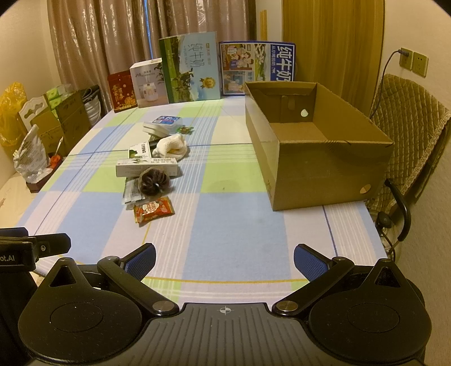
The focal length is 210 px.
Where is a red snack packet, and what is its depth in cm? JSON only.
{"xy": [162, 207], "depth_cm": 34.7}
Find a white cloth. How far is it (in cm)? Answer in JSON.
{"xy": [171, 146], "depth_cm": 44.6}
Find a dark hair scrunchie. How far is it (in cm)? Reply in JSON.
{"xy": [154, 181], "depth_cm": 36.4}
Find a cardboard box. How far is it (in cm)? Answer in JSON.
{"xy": [320, 153], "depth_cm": 26.6}
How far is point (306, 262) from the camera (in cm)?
10.7
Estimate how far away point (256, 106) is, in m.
0.362
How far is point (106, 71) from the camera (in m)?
1.335
